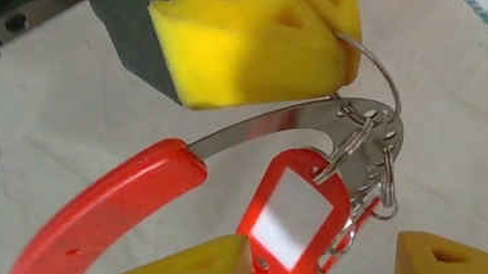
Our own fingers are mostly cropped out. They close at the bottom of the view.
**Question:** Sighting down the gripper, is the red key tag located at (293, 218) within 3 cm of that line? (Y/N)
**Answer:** Y

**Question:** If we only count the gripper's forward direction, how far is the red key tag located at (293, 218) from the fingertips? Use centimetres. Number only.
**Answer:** 2.6

